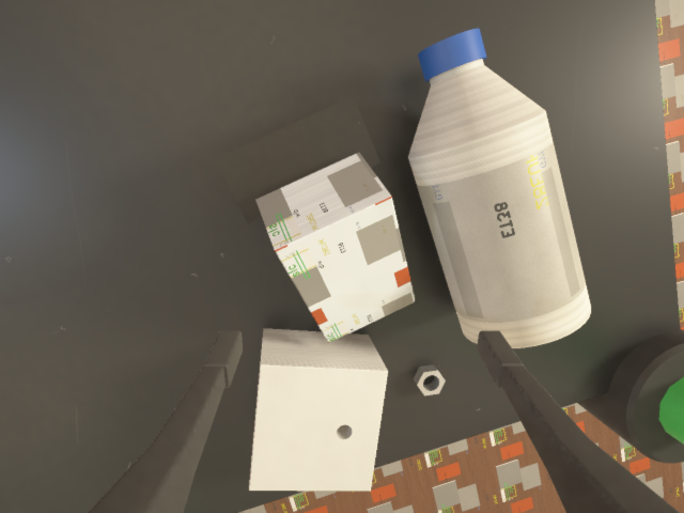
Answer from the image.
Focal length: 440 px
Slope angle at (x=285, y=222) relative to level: 55 deg
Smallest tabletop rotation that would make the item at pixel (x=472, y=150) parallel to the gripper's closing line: 70 deg
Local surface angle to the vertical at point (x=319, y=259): 55 deg
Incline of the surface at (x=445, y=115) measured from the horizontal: 57 deg
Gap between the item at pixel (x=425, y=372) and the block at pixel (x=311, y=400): 3 centimeters
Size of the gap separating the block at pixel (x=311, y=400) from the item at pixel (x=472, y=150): 5 centimeters
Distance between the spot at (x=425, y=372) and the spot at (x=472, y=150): 14 centimeters
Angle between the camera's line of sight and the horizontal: 76 deg
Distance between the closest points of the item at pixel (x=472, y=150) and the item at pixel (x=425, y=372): 4 centimeters
